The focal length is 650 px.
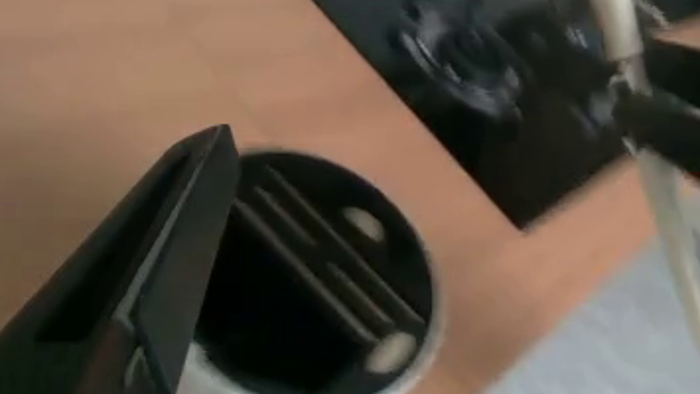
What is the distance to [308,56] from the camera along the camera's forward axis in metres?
0.70

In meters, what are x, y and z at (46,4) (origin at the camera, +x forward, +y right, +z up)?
(0.596, -0.266, 0.171)

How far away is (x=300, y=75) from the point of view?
67.9 cm

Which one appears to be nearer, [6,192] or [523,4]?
[6,192]

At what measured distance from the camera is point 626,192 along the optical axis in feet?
2.59

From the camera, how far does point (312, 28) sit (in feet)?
2.42

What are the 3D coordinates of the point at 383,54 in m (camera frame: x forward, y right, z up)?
(0.754, 0.041, 0.169)

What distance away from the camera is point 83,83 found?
55.7cm

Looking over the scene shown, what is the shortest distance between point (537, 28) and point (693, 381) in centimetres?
122.5

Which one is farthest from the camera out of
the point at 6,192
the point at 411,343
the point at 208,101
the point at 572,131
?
the point at 572,131

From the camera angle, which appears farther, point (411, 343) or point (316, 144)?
point (316, 144)

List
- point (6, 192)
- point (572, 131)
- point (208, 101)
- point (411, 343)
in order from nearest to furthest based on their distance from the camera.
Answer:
point (411, 343), point (6, 192), point (208, 101), point (572, 131)

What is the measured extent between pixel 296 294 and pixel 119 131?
1.062 ft

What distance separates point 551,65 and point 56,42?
2.025 ft

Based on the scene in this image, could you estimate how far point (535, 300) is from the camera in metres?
0.61

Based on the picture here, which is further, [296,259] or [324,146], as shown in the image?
[324,146]

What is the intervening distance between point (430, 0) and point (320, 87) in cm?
27.3

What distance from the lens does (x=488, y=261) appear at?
618 millimetres

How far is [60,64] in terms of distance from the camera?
0.56 m

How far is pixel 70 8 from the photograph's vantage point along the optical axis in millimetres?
605

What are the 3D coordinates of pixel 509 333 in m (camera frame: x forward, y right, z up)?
(0.573, 0.145, -0.123)

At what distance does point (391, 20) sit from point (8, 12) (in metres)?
0.41

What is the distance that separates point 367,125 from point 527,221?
0.655 ft
